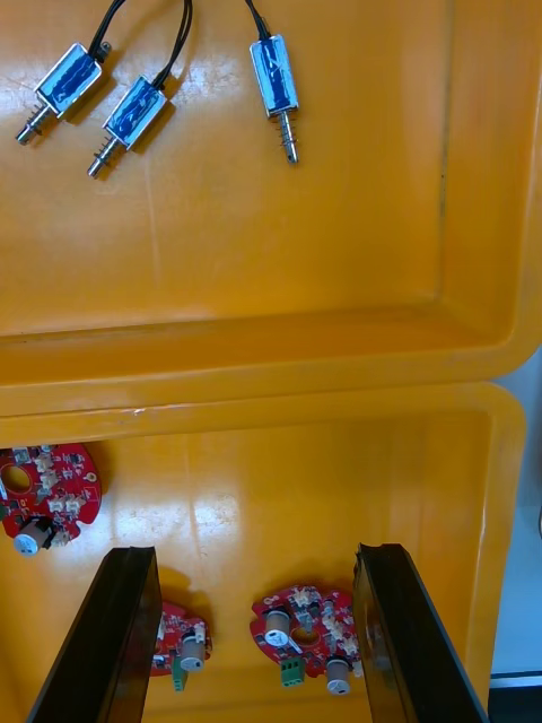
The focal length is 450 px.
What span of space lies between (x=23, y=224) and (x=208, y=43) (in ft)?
0.409

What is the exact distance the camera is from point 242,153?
0.217m

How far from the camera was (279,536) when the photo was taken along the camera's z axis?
28.4 centimetres

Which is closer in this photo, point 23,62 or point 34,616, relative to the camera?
point 23,62

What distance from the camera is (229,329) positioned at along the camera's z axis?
0.741 feet

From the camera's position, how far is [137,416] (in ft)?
0.599

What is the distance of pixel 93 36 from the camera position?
199mm

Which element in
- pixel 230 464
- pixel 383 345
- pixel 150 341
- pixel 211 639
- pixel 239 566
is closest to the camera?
pixel 383 345

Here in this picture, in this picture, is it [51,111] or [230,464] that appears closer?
[51,111]

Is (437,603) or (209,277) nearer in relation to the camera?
(209,277)

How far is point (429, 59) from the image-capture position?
0.209 m

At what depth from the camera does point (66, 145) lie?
212 mm

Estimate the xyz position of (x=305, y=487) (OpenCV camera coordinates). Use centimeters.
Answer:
(2.8, 8.4, 27.4)

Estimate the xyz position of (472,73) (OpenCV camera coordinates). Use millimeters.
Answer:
(95, -124, 197)

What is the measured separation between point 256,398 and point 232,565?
0.161 metres

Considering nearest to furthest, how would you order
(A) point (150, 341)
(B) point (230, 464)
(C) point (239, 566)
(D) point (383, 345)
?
(D) point (383, 345), (A) point (150, 341), (B) point (230, 464), (C) point (239, 566)

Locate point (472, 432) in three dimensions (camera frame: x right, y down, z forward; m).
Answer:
(0.103, 0.039, 0.214)

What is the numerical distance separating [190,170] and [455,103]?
5.20 inches

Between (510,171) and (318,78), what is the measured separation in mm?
98

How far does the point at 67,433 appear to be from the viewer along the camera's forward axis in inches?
7.21

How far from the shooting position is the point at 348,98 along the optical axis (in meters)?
0.212

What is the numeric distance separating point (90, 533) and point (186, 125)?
0.802 ft

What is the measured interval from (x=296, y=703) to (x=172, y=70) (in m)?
0.422
